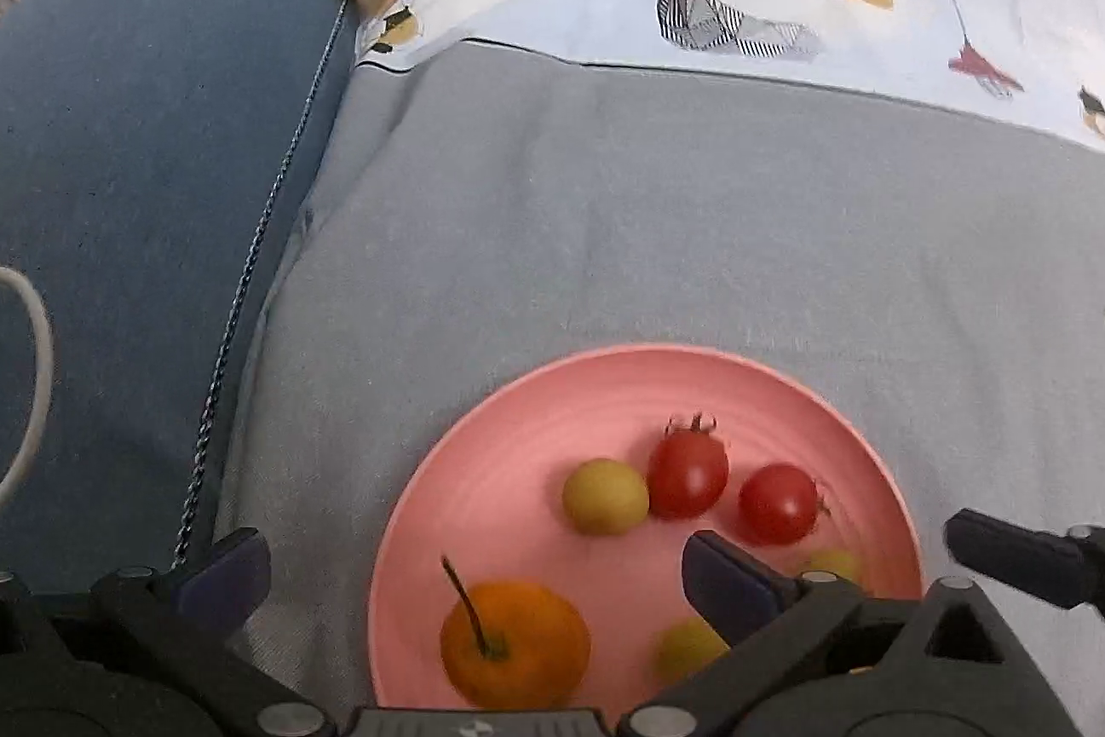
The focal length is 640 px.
(1) The small green fruit @ column 604, row 495 width?
Solution: 1.2 inches
(2) Work out how far the small green fruit @ column 604, row 495 is from the pink plate @ column 480, row 503.
Solution: 1.8 inches
